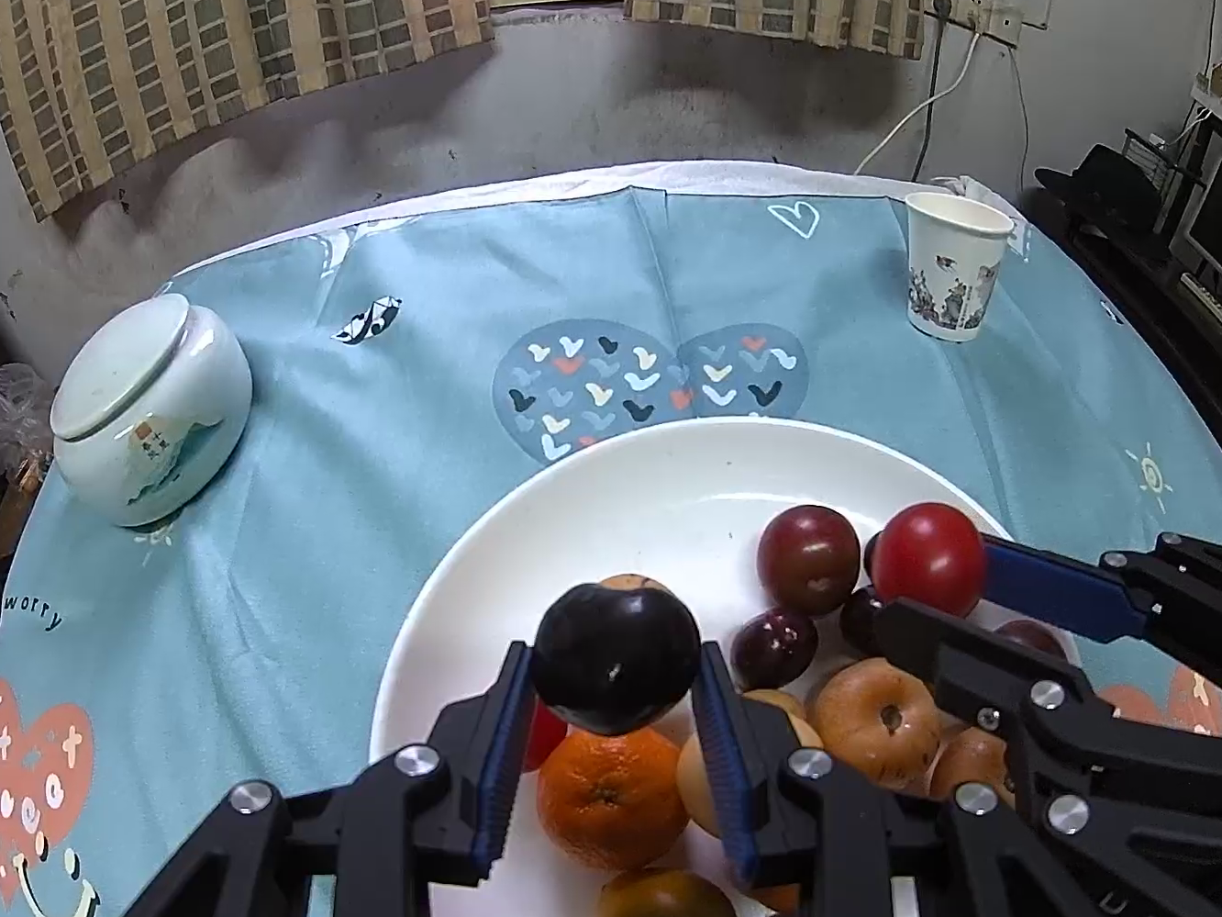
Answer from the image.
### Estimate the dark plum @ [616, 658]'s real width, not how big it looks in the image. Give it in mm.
~34mm.

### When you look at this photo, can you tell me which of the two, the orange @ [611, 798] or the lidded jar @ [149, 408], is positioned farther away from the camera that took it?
The lidded jar.

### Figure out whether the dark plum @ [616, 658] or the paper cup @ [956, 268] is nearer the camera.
The dark plum.

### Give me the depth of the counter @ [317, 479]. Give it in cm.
~25.3cm.

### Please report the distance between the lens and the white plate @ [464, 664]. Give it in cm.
~18.5cm.

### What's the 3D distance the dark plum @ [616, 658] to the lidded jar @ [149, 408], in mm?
~260mm.

